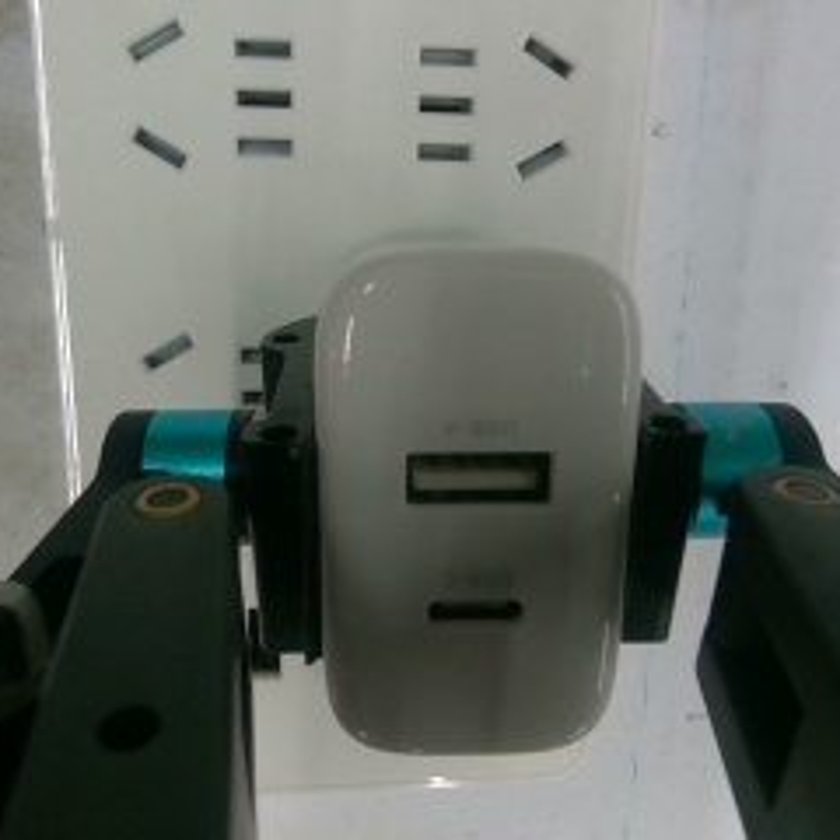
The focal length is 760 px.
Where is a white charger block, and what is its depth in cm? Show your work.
Pixel: (477, 358)
Edge pixels: (477, 250), (477, 750)
Size in pixels = 750 − 250 = 500 px
True size ≈ 5.6 cm
Depth = focal length × true size ÷ size in pixels = 760 × 5.6 ÷ 500 = 8.5 cm
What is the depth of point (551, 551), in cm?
8.3
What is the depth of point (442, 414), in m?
0.079
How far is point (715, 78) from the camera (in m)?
0.137
